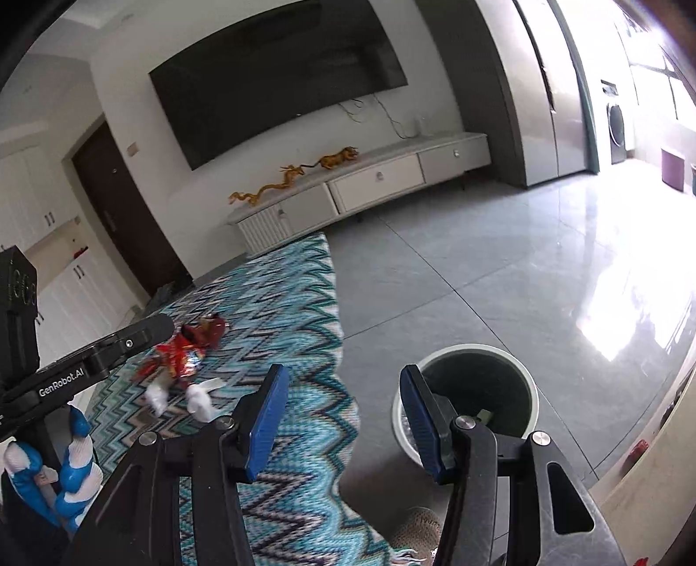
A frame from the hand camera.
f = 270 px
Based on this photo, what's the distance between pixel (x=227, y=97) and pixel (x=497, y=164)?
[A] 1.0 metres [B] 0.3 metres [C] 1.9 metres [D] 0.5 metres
[C] 1.9 metres
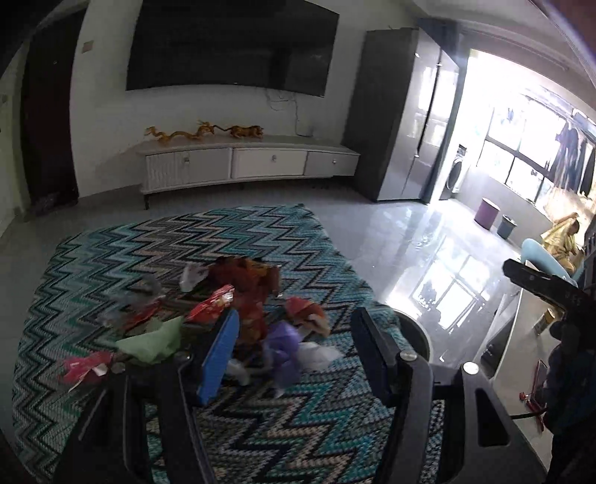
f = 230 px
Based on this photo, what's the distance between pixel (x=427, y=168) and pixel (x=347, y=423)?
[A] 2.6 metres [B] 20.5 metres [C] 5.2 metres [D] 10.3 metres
[A] 2.6 metres
